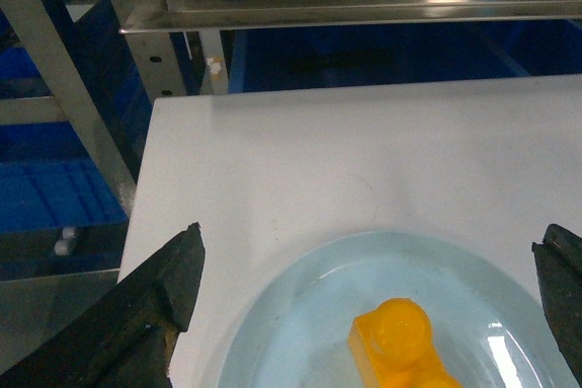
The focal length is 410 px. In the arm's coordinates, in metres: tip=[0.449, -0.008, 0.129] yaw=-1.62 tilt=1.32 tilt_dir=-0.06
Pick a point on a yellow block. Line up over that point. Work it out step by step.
Yellow block: at (404, 348)
Going straight down, the gripper lands: below the picture
Gap right in the picture ≈ 0.022 m
Gap up in the picture ≈ 0.007 m
Picture right, in the arm's axes = (cos(yaw), sin(yaw)) = (cos(-1.62), sin(-1.62)) = (-0.049, -0.999)
Picture up, in the arm's axes = (-sin(yaw), cos(yaw)) = (0.999, -0.049)
Move = gap right · picture right + gap up · picture up = 0.022 · (-0.049, -0.999) + 0.007 · (0.999, -0.049) = (0.006, -0.022) m
Goal = tip + move = (0.449, -0.008) + (0.006, -0.022) = (0.455, -0.030) m
Distance to move = √(0.006² + (-0.022)²) = 0.023 m
Lined up to begin with (within 0.02 m)? 0.023 ≥ 0.02, so no
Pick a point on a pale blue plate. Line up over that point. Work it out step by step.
Pale blue plate: at (294, 308)
Going straight down, the gripper lands: below the picture
Gap right in the picture ≈ -0.027 m
Gap up in the picture ≈ 0.046 m
Picture right, in the arm's axes = (cos(yaw), sin(yaw)) = (cos(-1.62), sin(-1.62)) = (-0.049, -0.999)
Picture up, in the arm's axes = (-sin(yaw), cos(yaw)) = (0.999, -0.049)
Move = gap right · picture right + gap up · picture up = -0.027 · (-0.049, -0.999) + 0.046 · (0.999, -0.049) = (0.047, 0.025) m
Goal = tip + move = (0.449, -0.008) + (0.047, 0.025) = (0.496, 0.017) m
Distance to move = √(0.047² + 0.025²) = 0.053 m
Lined up to begin with (within 0.02 m)? 0.053 ≥ 0.02, so no
